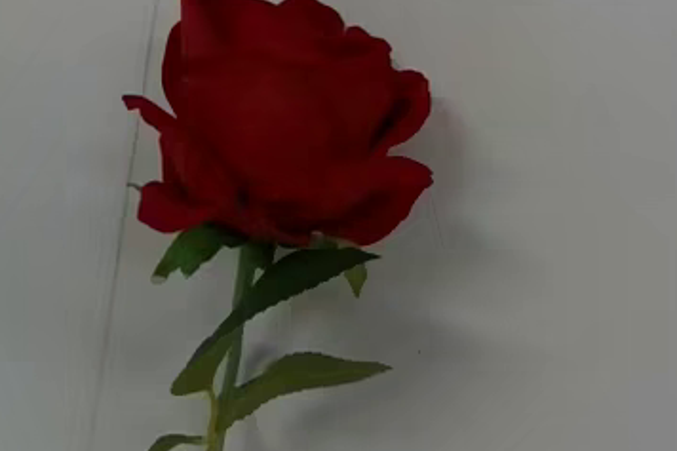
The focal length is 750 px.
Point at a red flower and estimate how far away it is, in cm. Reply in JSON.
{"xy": [291, 118], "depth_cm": 18.5}
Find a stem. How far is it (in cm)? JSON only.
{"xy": [215, 440], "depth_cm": 25.2}
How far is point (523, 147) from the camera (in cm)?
23.4
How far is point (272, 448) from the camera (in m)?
0.268
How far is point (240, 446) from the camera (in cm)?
27.1
